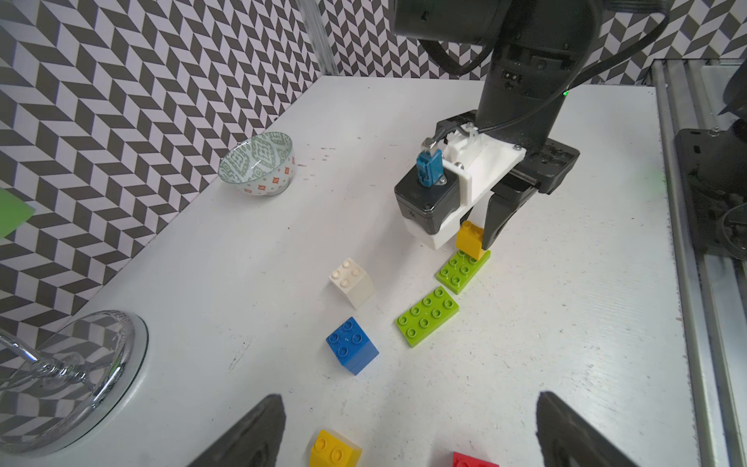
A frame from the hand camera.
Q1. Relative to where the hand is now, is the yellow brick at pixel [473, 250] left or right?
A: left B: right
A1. B: right

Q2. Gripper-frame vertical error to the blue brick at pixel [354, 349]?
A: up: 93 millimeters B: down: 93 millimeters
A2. B: down: 93 millimeters

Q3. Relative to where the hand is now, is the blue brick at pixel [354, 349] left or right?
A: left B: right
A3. A: left

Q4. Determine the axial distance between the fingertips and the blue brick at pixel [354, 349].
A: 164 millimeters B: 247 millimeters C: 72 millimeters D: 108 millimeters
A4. D: 108 millimeters

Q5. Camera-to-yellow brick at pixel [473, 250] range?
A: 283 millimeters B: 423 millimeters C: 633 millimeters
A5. A: 283 millimeters

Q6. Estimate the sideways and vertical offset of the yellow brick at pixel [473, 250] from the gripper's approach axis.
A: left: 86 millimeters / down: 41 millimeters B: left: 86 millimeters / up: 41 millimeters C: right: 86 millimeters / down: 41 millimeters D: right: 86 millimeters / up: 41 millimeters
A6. C: right: 86 millimeters / down: 41 millimeters

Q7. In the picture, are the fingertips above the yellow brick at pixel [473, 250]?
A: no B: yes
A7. A: no

